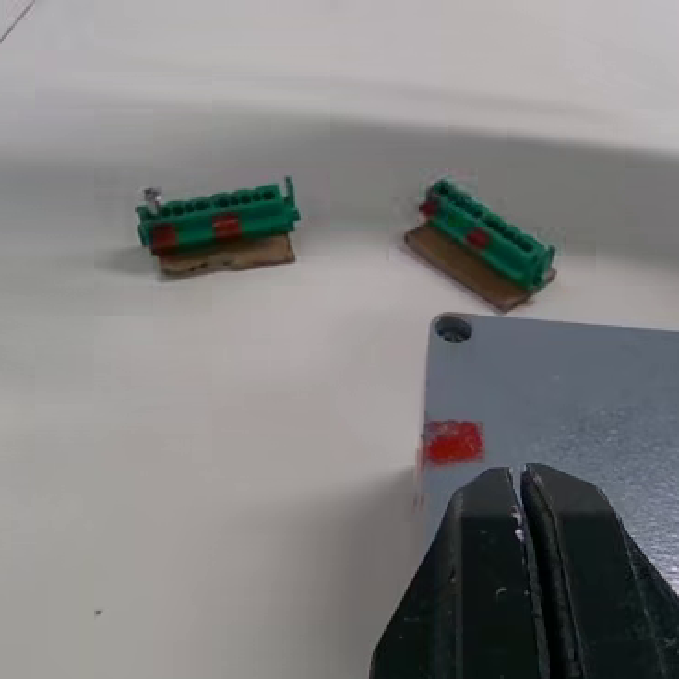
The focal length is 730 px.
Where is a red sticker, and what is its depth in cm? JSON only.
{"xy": [451, 441], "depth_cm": 12.7}
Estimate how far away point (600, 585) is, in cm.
6.7
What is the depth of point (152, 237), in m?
0.204
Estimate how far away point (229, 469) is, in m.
0.171
